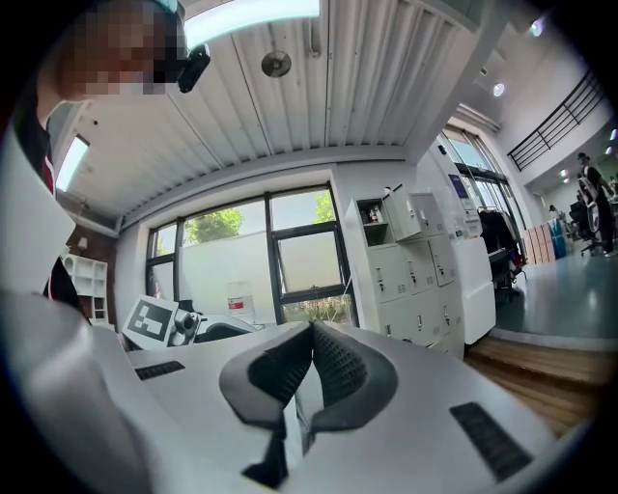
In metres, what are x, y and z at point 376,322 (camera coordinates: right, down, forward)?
(0.551, 0.626, 1.092)

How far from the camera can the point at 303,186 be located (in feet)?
7.326

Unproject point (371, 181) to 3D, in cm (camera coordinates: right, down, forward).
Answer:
(88.0, -95.8, 192.4)

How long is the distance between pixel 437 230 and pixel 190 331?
5.867 ft

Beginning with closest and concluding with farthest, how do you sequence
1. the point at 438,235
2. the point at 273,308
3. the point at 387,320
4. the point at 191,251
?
the point at 387,320, the point at 438,235, the point at 273,308, the point at 191,251

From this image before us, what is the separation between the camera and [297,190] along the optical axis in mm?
2234

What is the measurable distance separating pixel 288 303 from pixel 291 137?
2245 mm

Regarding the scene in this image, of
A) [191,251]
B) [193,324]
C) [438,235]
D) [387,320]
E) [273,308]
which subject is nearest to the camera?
[193,324]

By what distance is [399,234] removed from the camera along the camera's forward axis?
3.705 feet

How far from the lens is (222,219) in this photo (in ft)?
7.173

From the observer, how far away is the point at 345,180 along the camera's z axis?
1.926m

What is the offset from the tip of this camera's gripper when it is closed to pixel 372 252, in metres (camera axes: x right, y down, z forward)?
(0.515, -0.018, 1.042)

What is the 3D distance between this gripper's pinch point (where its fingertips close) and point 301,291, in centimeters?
192.4

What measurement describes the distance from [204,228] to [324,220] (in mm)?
2028

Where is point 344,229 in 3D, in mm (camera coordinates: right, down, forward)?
(432, -242, 1830)

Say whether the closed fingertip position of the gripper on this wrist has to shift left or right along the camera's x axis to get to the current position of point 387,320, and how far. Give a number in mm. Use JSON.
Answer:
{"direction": "right", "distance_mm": 630}

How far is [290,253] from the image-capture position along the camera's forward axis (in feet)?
6.794

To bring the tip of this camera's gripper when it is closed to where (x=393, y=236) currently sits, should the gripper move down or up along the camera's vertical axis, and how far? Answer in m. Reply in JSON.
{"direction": "up", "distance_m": 0.152}

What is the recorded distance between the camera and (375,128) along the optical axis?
1650 millimetres

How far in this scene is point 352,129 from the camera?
1.661m

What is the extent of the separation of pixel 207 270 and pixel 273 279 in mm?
1135

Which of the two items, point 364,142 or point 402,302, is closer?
point 402,302

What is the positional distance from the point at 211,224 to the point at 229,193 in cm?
62.1

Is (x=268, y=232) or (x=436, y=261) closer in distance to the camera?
(x=436, y=261)

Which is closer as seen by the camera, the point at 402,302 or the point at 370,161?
the point at 402,302

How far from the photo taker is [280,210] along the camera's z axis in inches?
85.99

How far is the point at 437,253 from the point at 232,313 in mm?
2109
